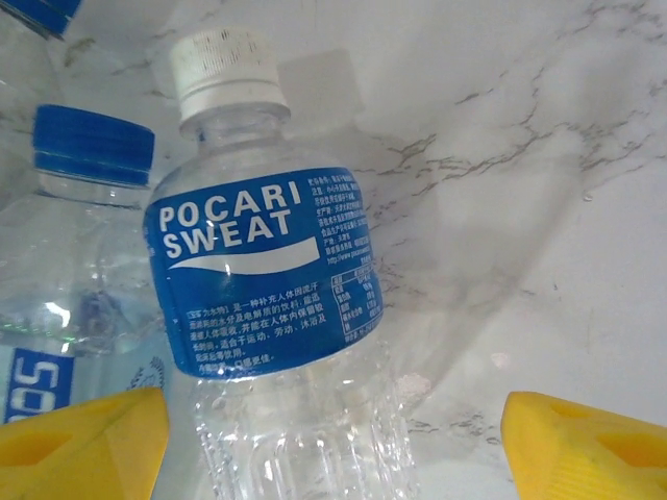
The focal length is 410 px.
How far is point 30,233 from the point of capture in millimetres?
116

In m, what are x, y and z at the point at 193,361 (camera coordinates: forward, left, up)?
(0.100, 0.034, -0.027)

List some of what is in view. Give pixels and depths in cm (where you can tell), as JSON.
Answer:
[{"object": "blue-capped clear bottle", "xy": [78, 208]}, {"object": "white-capped Pocari Sweat bottle", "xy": [266, 271], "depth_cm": 9.8}]

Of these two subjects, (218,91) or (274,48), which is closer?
(218,91)

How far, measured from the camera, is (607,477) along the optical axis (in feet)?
0.197

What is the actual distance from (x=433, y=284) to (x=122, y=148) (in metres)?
0.114

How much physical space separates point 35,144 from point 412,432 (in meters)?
0.162

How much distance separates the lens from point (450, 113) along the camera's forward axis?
5.90 inches

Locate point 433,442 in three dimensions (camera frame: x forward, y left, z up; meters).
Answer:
(0.163, -0.040, -0.075)

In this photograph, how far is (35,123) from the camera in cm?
11.5

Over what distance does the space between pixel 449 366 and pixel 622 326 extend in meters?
0.068

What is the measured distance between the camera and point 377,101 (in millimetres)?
150

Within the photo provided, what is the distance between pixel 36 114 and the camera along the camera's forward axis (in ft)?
0.376

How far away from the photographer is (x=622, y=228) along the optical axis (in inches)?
6.02

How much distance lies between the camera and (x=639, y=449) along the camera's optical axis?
70mm

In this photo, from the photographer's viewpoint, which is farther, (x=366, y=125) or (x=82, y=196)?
(x=366, y=125)

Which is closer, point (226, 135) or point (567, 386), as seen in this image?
point (226, 135)

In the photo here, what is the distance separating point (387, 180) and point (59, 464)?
12.5 cm
